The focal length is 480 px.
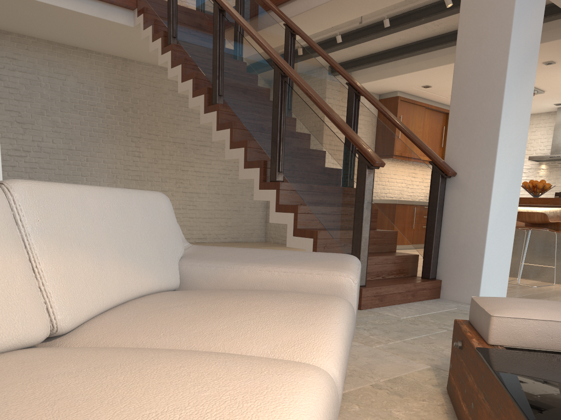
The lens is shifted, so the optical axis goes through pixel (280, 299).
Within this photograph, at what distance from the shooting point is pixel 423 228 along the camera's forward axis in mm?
4080

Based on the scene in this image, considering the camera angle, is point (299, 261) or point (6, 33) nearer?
point (299, 261)

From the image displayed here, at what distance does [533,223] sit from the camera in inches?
197

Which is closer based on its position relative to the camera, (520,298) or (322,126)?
(520,298)

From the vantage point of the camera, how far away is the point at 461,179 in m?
3.83

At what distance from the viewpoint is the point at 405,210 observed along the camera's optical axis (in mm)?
4203

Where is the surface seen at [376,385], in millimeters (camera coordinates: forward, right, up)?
(1982, 397, -361)

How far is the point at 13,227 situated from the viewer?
1077 mm

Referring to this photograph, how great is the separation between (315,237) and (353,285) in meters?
2.04

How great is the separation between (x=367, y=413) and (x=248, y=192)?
26.1 ft

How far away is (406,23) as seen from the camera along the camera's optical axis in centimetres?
567

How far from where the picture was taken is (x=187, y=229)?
8533 millimetres

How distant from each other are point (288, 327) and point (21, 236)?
66cm

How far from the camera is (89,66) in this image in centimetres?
708

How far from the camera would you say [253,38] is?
4.15m

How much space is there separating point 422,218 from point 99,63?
5.73 metres

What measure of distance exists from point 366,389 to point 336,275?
0.50 metres

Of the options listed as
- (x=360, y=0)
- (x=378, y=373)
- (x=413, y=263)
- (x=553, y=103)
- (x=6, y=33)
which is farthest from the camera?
(x=553, y=103)

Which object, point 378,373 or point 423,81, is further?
point 423,81

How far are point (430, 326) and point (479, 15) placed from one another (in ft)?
8.03

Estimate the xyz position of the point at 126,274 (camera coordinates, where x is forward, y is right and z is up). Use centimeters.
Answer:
(148, -48, 8)

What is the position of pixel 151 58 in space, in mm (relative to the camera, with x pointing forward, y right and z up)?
(7309, -1974, 3689)

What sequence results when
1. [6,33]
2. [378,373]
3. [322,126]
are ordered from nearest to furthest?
[378,373] < [322,126] < [6,33]
